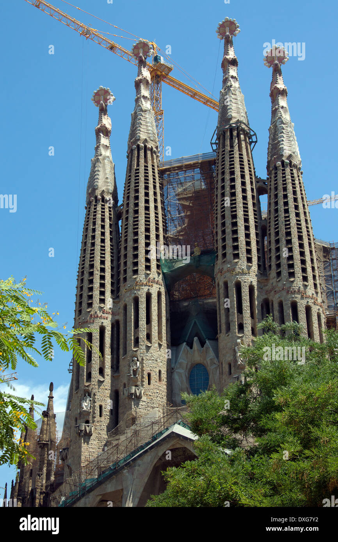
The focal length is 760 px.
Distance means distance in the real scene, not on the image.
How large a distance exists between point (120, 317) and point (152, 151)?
16.3m

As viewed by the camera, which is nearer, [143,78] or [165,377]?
[165,377]

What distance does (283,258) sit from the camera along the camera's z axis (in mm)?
58219

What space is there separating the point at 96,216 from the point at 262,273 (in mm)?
15406

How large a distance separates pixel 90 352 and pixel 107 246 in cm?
975

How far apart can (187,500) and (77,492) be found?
21.2 m

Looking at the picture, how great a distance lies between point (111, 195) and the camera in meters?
67.6

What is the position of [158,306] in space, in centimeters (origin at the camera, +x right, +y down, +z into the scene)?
(-83, 283, 6119)

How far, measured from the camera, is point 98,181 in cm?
6769

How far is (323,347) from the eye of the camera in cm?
3784

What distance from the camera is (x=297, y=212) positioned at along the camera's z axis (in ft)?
199

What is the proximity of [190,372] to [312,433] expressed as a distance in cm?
3537

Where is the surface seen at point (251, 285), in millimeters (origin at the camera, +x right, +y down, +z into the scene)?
(6324, 1097, 58719)

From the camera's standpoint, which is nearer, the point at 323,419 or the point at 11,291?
the point at 11,291

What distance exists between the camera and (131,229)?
63031mm

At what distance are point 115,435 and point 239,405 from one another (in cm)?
2316

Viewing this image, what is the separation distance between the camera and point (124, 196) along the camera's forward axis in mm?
66000

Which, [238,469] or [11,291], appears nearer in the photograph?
[11,291]

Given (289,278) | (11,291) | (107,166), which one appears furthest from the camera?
(107,166)

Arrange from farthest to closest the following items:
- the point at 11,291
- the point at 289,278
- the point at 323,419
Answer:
the point at 289,278, the point at 323,419, the point at 11,291

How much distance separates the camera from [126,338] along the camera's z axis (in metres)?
59.7

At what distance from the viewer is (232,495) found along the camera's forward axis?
28578 millimetres

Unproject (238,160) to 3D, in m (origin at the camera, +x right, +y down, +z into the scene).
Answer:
(5.82, -9.33, 64.12)
